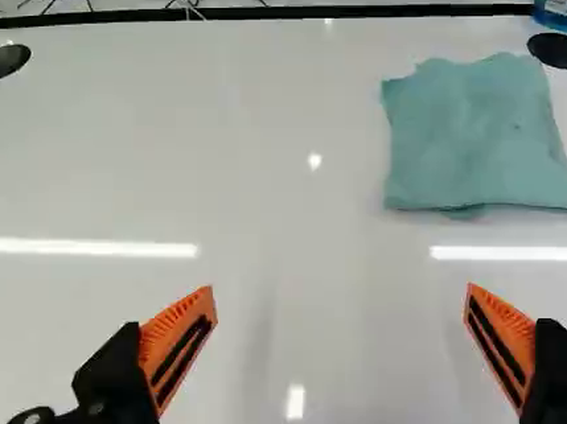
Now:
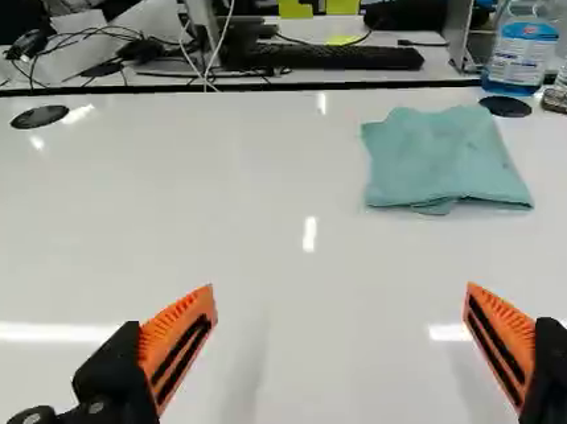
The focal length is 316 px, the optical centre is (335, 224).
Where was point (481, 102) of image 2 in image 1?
[531, 44]
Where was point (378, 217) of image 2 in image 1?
[398, 219]
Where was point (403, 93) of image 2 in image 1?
[434, 24]
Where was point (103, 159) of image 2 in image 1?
[77, 127]
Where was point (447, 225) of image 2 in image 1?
[477, 233]
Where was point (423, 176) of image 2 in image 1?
[454, 170]
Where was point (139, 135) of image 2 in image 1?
[115, 91]
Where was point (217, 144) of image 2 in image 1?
[208, 106]
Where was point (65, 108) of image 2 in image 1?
[26, 50]
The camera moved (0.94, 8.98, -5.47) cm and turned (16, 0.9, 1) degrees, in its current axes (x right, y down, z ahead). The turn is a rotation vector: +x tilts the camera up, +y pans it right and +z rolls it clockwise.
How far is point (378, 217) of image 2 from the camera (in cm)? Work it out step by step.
Match in image 1: (398, 219)
Lens distortion: small
Without the rotation = (398, 219) rotated by (-16, -0.9, -1) degrees = (396, 308)
Shift in y = 308 - 217 = 91 px
Pixels from centre = 308 - 224 = 84 px
Depth = (focal length * move down - pixels from centre * move ahead) / shift = (316 * 8.98 - 84 * (-5.47)) / 91 = (2837.68 - (-459.48)) / 91 = 3297.16 / 91 = 36.2 cm
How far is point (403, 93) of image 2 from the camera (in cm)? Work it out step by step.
Match in image 1: (434, 24)
Lens distortion: small
Without the rotation = (434, 24) rotated by (-16, -0.9, -1) degrees = (415, 131)
Shift in y = 131 - 93 = 38 px
Pixels from centre = 131 - 224 = -93 px
Depth = (focal length * move down - pixels from centre * move ahead) / shift = (316 * 8.98 - (-93) * (-5.47)) / 38 = (2837.68 - 508.71) / 38 = 2328.97 / 38 = 61.3 cm
